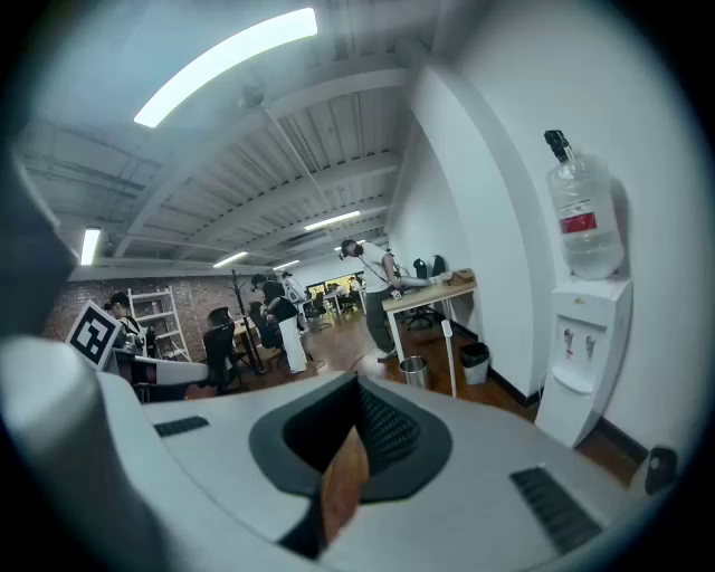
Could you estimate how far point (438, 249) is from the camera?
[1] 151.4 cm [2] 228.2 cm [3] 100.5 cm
2
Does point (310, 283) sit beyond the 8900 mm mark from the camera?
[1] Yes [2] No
2
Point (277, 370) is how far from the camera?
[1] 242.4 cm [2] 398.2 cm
1
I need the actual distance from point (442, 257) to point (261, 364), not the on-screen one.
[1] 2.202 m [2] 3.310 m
2
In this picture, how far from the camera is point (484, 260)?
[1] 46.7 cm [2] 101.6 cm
2
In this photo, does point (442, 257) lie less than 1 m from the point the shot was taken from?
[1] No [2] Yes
1
